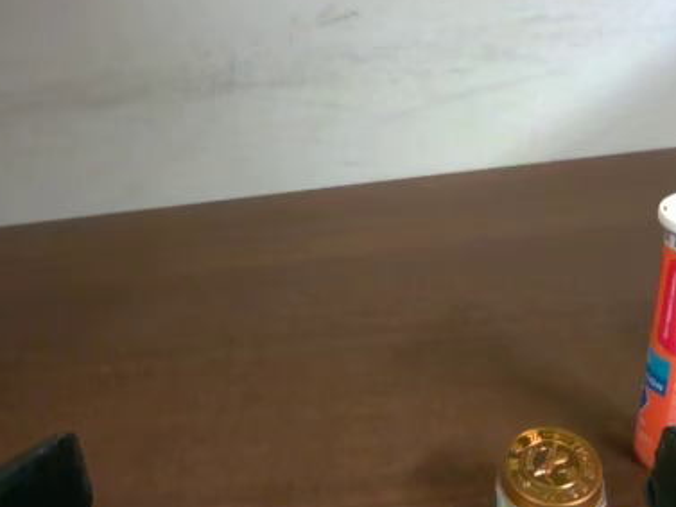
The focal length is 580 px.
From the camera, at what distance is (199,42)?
23.03 inches

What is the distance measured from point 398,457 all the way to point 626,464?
4.46 inches

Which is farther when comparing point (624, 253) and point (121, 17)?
point (121, 17)

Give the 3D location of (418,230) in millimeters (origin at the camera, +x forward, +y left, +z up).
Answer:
(523, -73, 21)

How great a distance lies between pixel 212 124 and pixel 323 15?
0.535ft

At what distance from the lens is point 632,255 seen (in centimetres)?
43.2

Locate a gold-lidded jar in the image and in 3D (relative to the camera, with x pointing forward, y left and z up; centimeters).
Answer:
(551, 504), at (20.9, -7.9, -9.3)

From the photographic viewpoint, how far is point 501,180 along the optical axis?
0.588 meters

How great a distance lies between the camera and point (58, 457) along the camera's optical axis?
0.293ft

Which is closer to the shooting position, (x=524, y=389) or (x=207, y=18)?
(x=524, y=389)

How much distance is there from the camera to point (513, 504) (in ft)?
0.729

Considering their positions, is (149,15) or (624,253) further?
(149,15)

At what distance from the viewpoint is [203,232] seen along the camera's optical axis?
59.4cm

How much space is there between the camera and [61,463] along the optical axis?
9.0 cm

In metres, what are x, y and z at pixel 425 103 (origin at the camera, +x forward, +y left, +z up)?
(0.596, -0.091, 0.155)

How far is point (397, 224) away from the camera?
0.540 m

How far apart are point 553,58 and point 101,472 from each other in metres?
0.522

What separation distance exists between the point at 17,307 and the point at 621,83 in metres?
0.607
